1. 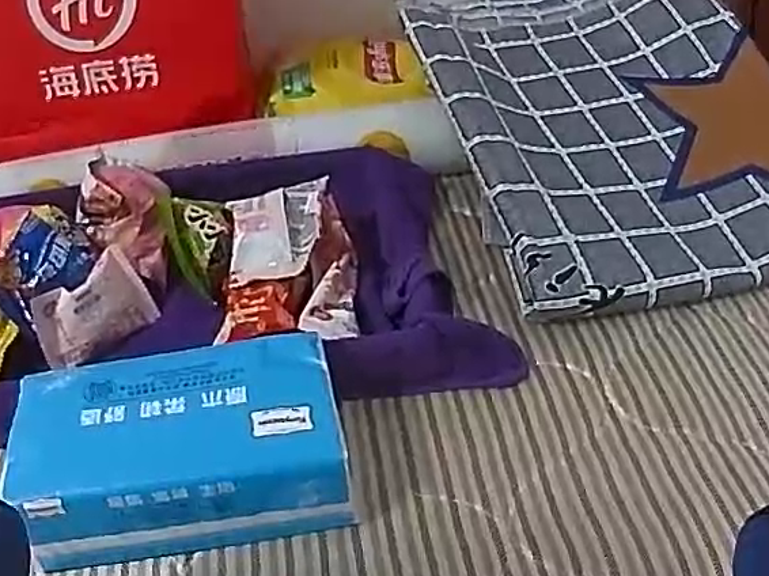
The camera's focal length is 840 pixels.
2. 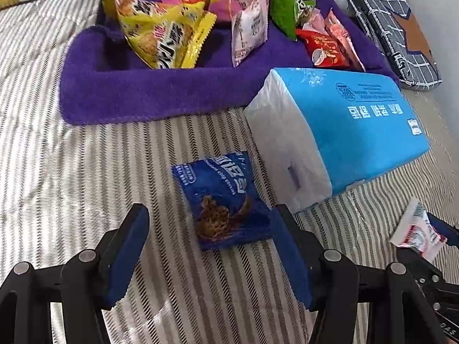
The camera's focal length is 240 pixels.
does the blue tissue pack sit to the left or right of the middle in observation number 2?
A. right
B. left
A
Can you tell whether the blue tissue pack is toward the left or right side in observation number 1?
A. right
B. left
B
